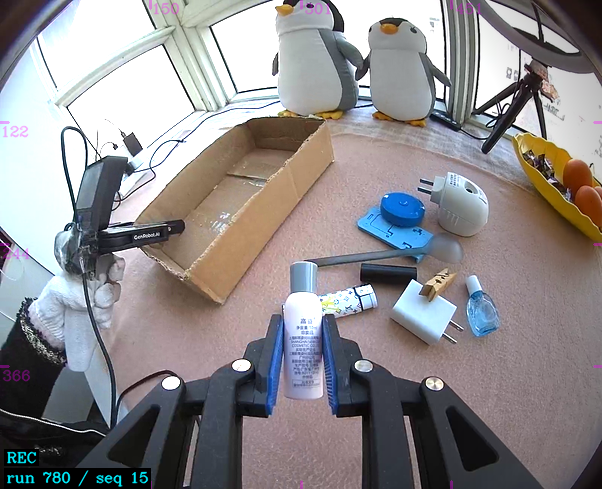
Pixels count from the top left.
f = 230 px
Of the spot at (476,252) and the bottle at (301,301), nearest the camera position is the bottle at (301,301).
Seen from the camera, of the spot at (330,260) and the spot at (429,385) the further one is the spot at (330,260).
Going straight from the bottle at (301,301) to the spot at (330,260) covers 12cm.
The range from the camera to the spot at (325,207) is 27cm.
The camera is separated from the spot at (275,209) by 24cm.
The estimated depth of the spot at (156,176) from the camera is 45cm.
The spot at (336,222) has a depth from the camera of 25cm.
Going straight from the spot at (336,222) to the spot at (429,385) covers 21cm.
